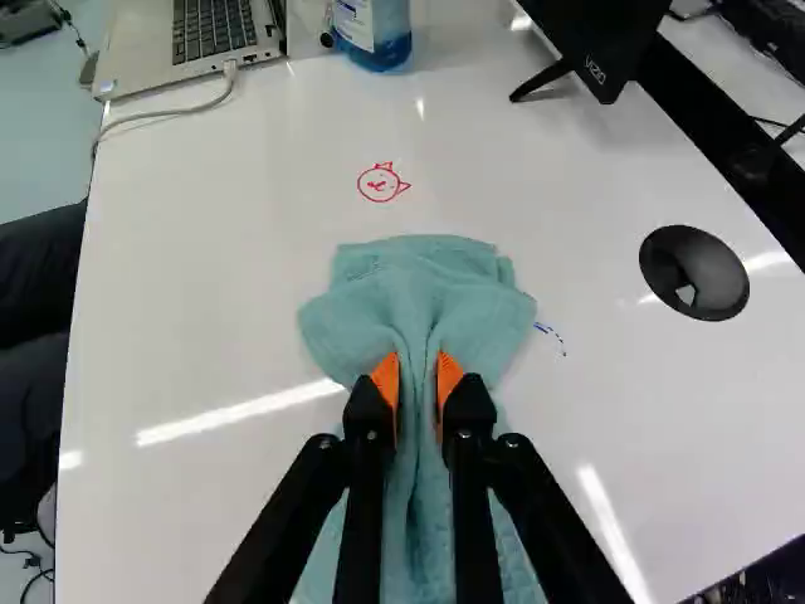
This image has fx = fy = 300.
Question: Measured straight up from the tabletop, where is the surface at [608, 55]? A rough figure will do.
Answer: 7 centimeters

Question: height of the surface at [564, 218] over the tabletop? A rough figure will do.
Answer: 0 centimeters

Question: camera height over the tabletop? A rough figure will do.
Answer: 22 centimeters

